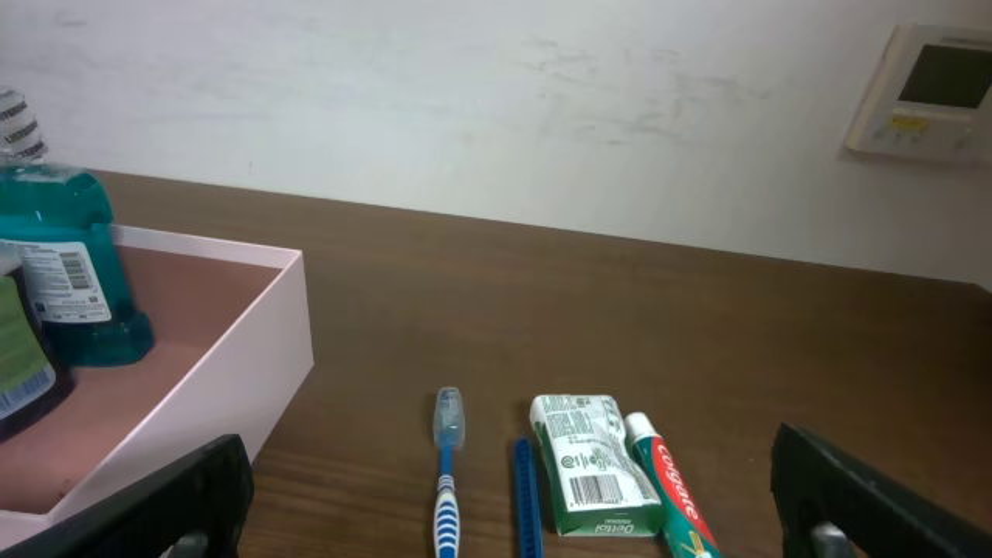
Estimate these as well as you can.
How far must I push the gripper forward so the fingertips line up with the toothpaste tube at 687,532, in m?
Around 0.106 m forward.
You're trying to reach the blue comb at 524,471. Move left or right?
Easy: right.
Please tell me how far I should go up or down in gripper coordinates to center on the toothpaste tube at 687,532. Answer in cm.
Go 15.2 cm down.
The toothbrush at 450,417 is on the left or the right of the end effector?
Going by the photo, left.
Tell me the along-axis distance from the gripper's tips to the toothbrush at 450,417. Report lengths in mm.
Roughly 169 mm ahead of the tips.
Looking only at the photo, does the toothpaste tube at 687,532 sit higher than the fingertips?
Nope.
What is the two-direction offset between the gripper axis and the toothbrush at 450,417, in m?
Go 0.026 m left and 0.132 m down.
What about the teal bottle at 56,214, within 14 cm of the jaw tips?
nope
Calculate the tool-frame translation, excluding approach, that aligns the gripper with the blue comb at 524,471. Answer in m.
Move 0.018 m right and 0.150 m down.
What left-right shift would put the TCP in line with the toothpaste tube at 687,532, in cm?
Close to 9.9 cm right.
